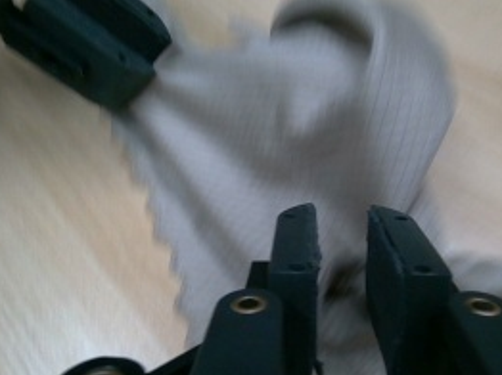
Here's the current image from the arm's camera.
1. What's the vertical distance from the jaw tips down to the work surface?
2.6 cm
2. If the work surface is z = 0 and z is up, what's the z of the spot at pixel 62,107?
0.0 cm
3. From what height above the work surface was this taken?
12.7 cm
